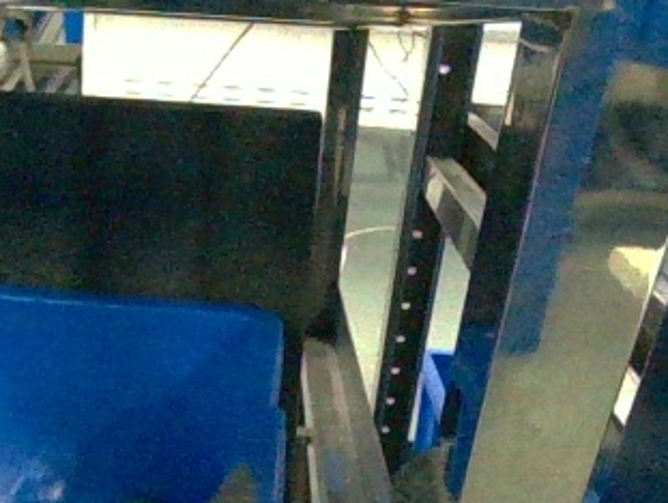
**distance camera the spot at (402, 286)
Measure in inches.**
38.4

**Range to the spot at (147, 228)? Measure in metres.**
0.498

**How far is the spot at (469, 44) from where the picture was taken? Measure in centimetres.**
87.9

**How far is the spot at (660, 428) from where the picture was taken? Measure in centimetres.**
31.8

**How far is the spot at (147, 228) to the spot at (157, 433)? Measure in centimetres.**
12.6

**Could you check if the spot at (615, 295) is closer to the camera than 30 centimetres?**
Yep.

